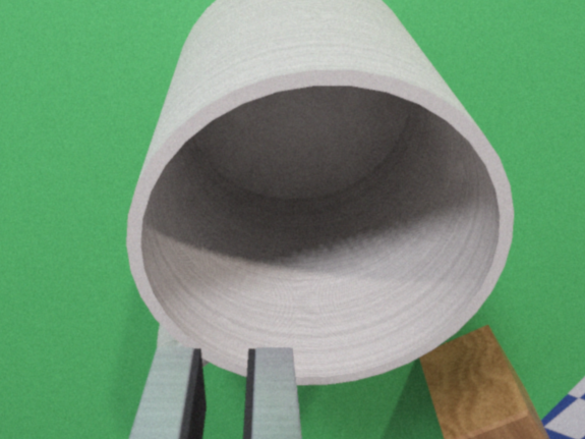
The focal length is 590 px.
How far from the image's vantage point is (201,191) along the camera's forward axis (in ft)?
0.64

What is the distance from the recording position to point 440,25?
0.645ft

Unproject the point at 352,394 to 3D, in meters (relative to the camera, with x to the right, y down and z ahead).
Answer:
(0.030, 0.089, 0.298)

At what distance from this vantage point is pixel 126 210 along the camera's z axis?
23.0cm

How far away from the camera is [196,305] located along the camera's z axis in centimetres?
15.4

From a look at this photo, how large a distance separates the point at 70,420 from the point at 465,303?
0.766 ft

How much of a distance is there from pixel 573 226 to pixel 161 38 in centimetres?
18.0

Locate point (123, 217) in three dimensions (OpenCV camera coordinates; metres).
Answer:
(-0.067, -0.001, 0.232)

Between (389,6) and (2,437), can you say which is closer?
(389,6)

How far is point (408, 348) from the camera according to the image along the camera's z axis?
15.1 centimetres

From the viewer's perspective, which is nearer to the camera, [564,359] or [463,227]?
[463,227]

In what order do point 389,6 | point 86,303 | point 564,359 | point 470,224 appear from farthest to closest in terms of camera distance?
point 564,359, point 86,303, point 389,6, point 470,224

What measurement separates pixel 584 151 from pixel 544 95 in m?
0.03

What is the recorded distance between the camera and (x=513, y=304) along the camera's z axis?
0.27 metres

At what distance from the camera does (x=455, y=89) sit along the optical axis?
0.21m

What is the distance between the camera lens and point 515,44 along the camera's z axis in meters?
0.20

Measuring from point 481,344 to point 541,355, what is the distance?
0.144ft
